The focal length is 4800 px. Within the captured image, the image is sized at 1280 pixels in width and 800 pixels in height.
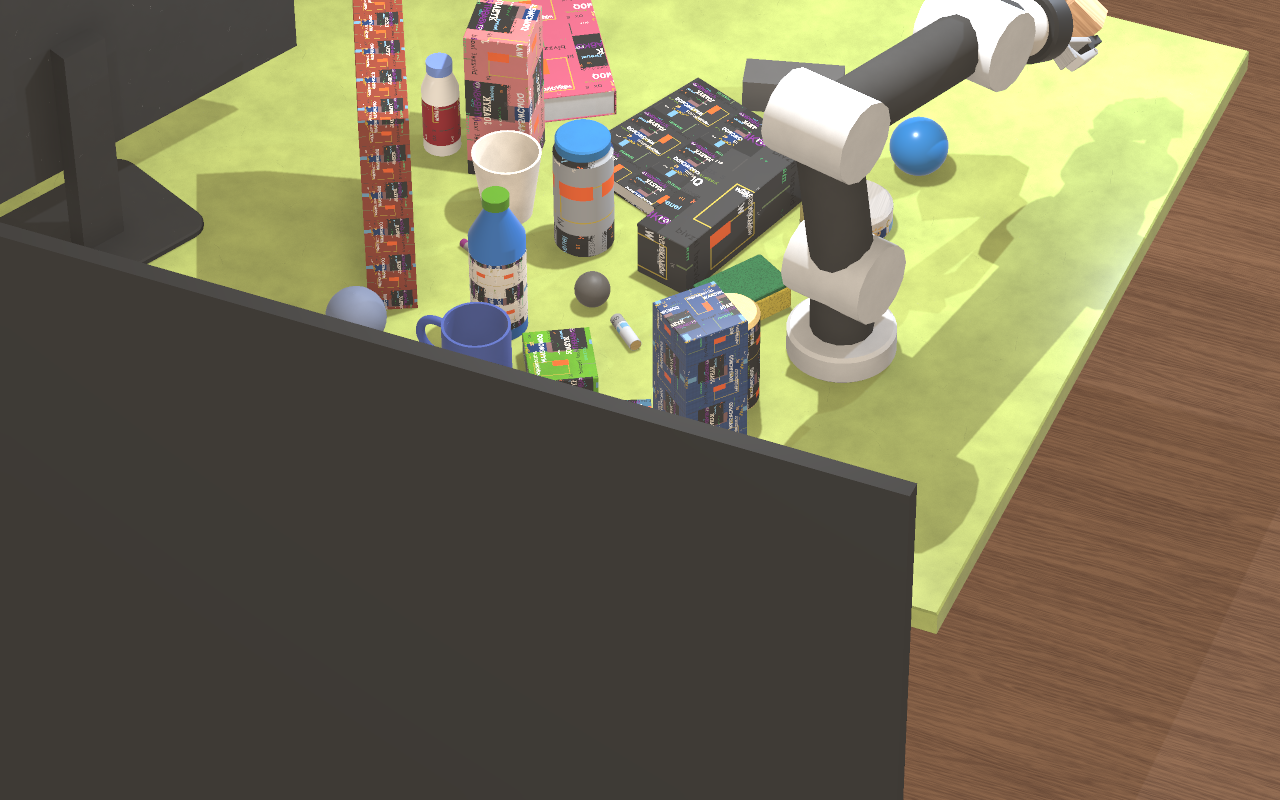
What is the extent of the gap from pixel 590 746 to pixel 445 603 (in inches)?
8.66

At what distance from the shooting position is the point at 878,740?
4857 mm

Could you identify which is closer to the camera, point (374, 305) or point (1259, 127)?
point (374, 305)

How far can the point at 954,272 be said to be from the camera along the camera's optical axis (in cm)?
530.0

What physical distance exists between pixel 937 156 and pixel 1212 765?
0.866 metres

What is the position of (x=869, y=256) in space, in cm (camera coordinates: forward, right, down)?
(507.4, 24.3, -15.2)

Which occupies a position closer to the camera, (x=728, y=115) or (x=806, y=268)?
(x=806, y=268)

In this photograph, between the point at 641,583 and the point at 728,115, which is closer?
the point at 641,583

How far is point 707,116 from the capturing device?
5.480 metres

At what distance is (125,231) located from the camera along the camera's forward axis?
5.346 m

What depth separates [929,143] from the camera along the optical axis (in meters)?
5.381

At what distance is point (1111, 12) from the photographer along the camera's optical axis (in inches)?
269.57

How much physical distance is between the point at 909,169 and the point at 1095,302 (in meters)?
0.284

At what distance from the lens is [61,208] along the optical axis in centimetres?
537.7

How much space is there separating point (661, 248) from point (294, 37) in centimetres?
50.9

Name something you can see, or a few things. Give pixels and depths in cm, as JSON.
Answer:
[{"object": "bottle", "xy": [440, 107], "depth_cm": 541.1}]

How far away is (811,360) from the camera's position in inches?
202.82

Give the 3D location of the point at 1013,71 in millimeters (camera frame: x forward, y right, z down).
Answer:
(5153, 401, -353)
